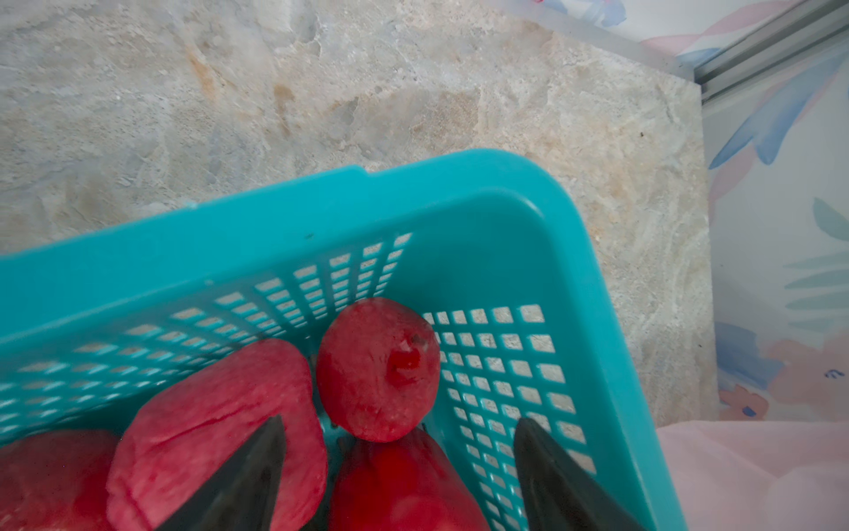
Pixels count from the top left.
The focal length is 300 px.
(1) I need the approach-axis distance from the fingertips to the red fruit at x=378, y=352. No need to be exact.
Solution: 0.03 metres
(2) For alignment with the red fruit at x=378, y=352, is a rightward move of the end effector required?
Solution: Nope
